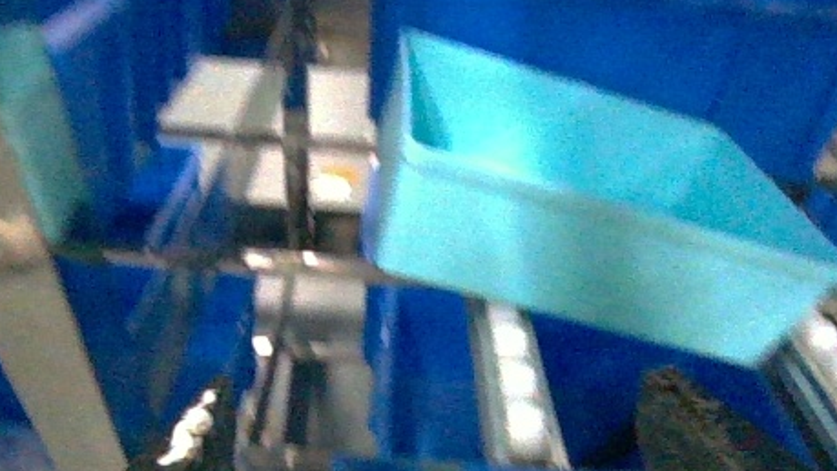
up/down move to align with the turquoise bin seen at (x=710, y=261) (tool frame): 0.189 metres down
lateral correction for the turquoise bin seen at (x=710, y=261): Right
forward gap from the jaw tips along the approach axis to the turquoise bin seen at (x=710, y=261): 0.322 metres
